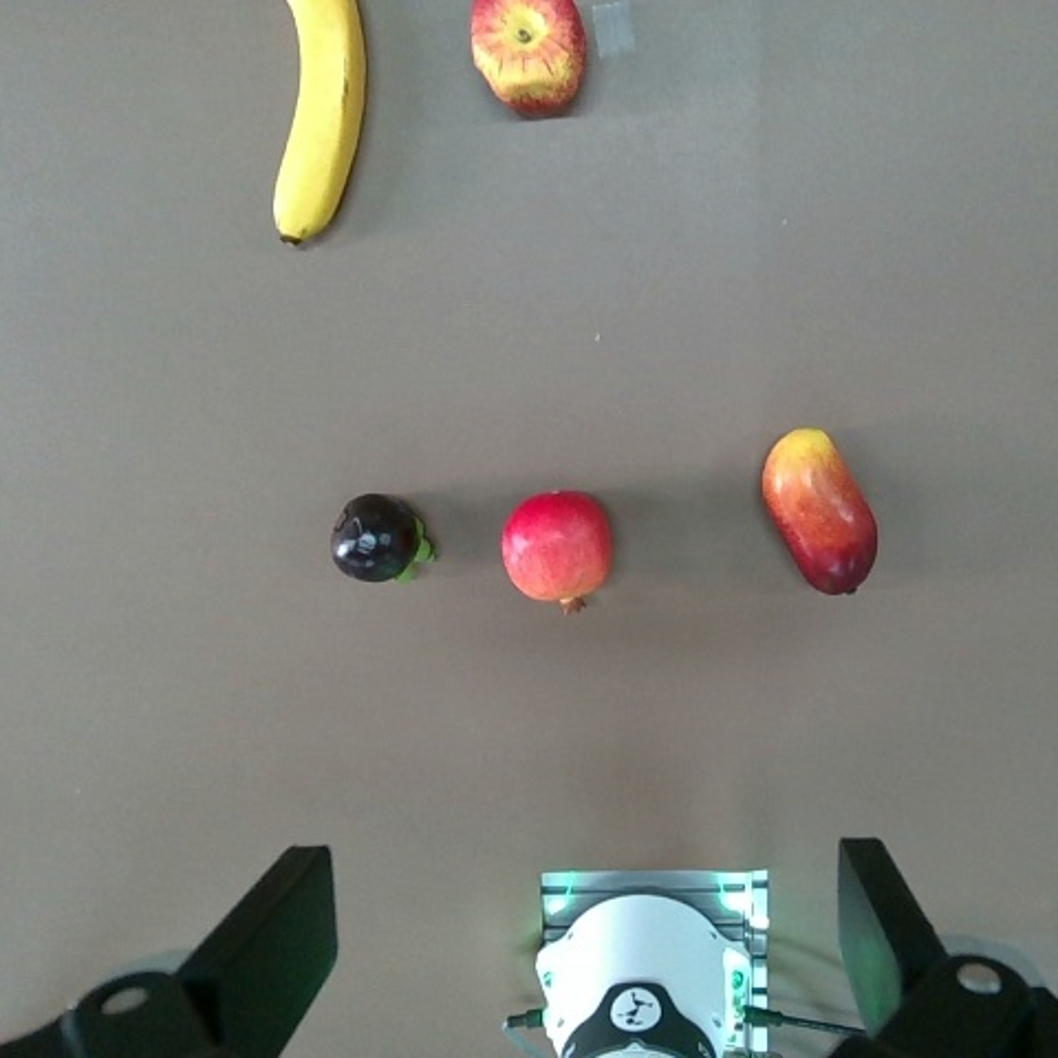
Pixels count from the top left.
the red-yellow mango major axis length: 113 mm
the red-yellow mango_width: 60 mm
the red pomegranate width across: 78 mm
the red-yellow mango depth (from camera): 566 mm
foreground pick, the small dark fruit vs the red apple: the red apple
